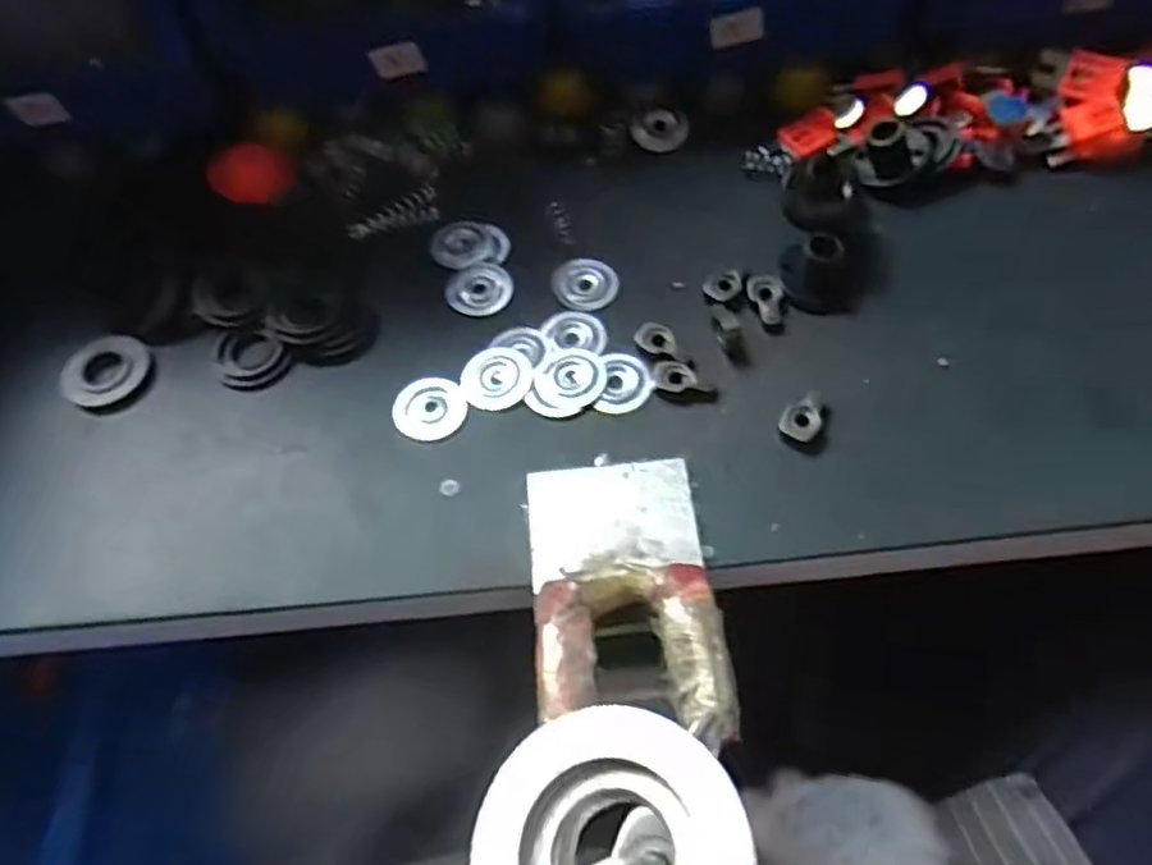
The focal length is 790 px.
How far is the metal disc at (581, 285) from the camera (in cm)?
42.2
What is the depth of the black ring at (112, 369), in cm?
40.6
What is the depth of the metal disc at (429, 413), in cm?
39.2
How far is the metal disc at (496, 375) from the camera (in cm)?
39.7
